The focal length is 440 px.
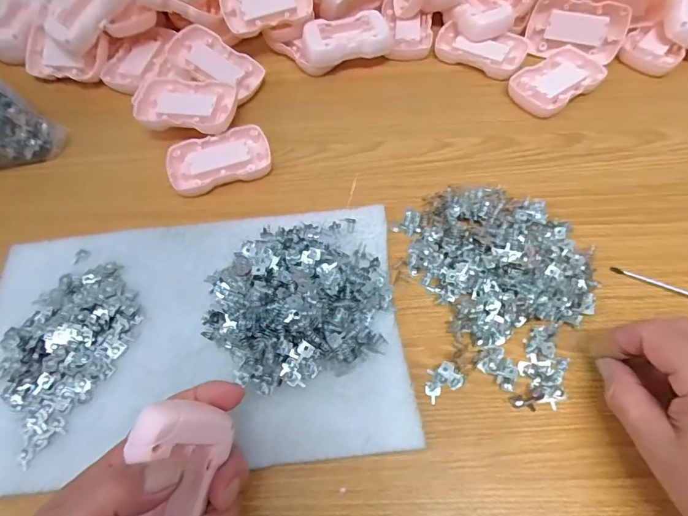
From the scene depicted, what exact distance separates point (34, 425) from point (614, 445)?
37.8 centimetres

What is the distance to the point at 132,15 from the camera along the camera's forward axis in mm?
454

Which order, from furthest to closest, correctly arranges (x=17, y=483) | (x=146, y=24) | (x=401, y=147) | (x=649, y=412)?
(x=146, y=24) → (x=401, y=147) → (x=17, y=483) → (x=649, y=412)

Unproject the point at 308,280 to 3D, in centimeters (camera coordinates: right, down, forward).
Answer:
(-2.5, 1.5, 30.4)

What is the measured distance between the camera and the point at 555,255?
329 mm

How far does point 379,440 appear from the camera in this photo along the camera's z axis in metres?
0.279

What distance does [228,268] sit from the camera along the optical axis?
33.5 cm

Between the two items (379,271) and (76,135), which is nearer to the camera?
(379,271)

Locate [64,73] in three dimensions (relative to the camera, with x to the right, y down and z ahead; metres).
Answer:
(-0.293, -0.193, 0.464)

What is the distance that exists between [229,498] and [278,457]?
0.046 metres

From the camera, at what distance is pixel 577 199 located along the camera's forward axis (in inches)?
14.59

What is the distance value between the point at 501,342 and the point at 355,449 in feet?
0.406

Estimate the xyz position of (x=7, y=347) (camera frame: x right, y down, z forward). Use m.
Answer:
(-0.243, 0.064, 0.320)

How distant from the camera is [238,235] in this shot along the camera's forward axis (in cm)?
35.8

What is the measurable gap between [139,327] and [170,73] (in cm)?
26.9

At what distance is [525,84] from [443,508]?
37.3 cm

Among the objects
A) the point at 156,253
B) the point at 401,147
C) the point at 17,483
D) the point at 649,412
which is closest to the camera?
the point at 649,412

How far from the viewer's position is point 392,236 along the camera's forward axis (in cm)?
35.5

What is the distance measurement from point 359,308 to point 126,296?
0.177m

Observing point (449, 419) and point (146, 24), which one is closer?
point (449, 419)

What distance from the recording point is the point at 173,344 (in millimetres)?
315

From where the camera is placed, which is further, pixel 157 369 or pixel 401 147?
pixel 401 147

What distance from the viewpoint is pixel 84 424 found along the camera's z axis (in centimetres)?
29.3
